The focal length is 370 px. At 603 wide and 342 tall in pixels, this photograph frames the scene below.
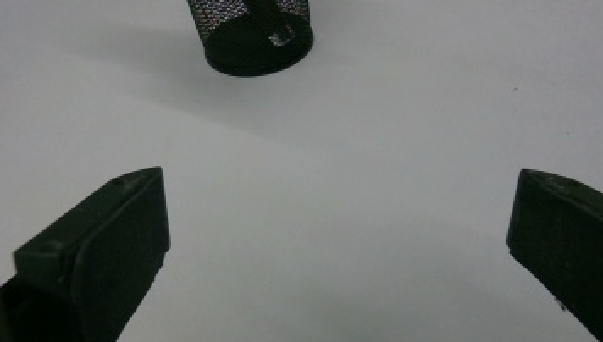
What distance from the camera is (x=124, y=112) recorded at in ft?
0.794

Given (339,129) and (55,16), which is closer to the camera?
(339,129)

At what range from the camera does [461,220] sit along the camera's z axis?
164 mm

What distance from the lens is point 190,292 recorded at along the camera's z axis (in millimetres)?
158

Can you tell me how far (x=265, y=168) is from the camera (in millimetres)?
198

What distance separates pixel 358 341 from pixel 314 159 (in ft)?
0.302

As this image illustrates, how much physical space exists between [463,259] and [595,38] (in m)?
0.198

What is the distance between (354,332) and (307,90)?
0.489 ft

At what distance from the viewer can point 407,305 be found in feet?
0.472

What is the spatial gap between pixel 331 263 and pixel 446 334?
0.166 feet

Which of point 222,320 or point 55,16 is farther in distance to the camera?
point 55,16

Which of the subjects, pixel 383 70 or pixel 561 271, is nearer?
pixel 561 271

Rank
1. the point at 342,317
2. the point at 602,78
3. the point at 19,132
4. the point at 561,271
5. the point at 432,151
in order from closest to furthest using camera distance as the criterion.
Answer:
1. the point at 561,271
2. the point at 342,317
3. the point at 432,151
4. the point at 602,78
5. the point at 19,132

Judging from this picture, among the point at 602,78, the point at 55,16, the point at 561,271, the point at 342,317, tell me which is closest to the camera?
the point at 561,271

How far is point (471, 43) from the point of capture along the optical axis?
25.0 centimetres

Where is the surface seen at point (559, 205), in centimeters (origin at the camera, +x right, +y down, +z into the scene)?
(5.4, 0.7, 7.6)

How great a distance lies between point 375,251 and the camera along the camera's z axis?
16.0 cm

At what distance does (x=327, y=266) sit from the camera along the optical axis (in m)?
0.158

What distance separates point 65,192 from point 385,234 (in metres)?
0.172

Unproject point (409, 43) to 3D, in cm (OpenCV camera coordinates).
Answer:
(7.6, -9.1, 25.8)

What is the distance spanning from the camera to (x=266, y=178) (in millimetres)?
193

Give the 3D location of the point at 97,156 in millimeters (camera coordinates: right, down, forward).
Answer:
(-121, -9, 218)

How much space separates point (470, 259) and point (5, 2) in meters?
0.499
